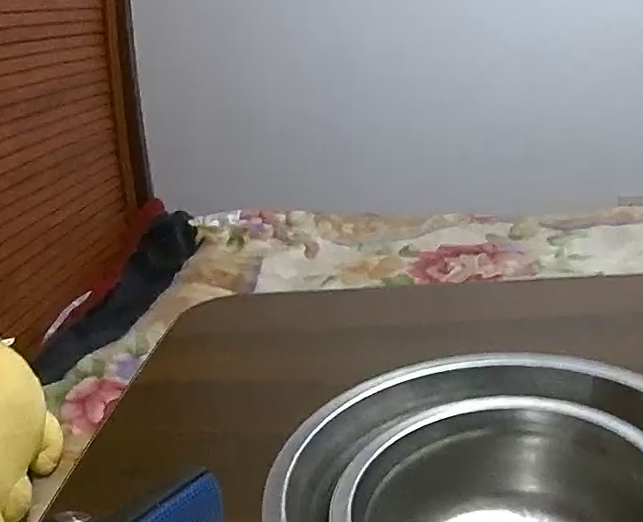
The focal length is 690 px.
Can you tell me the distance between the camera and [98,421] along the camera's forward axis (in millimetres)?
836

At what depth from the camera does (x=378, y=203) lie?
2338mm

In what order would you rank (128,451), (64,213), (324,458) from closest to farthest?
1. (324,458)
2. (128,451)
3. (64,213)

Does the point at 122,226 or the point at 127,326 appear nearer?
the point at 127,326

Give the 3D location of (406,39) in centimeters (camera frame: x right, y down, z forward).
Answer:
(25.7, -72.4, 213.8)

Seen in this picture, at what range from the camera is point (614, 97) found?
6.799 ft

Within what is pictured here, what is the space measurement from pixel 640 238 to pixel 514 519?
127.9cm

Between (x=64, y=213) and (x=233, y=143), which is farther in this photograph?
(x=233, y=143)

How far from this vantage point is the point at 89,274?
4.159ft

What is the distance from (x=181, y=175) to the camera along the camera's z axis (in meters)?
2.433

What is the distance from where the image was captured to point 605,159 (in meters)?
2.147

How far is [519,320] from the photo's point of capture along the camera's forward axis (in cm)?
49.5

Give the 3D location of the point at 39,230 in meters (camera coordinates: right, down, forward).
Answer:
(-0.482, -0.057, 1.094)

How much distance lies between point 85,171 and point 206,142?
113.9cm

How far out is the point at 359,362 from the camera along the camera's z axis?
467mm

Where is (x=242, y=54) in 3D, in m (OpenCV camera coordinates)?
(-0.283, -0.696, 2.247)

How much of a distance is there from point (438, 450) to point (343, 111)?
6.791ft

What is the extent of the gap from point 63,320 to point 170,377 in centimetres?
73.4

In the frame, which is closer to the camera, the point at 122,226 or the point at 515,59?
the point at 122,226

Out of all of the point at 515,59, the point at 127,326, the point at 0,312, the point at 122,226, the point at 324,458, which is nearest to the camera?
the point at 324,458

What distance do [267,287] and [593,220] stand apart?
2.512ft

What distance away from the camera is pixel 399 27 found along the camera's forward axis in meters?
2.129

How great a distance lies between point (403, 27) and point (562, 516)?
2.074 m
